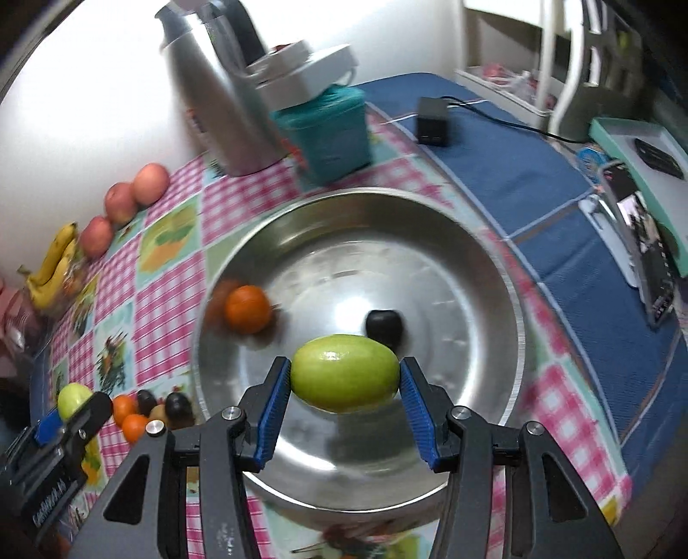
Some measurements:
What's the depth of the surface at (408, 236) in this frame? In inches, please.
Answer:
7.9
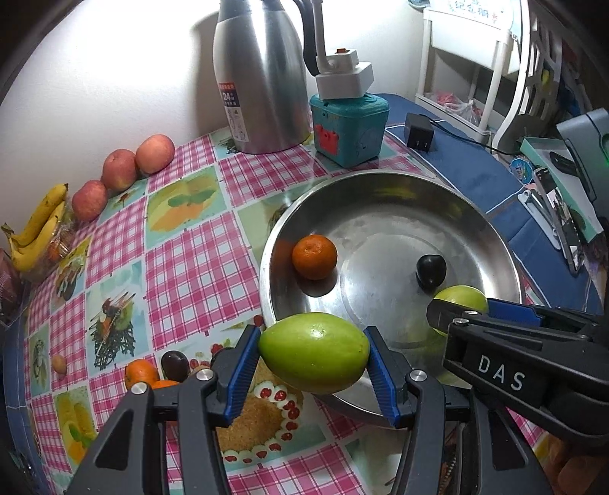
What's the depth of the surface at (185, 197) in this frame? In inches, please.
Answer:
10.6
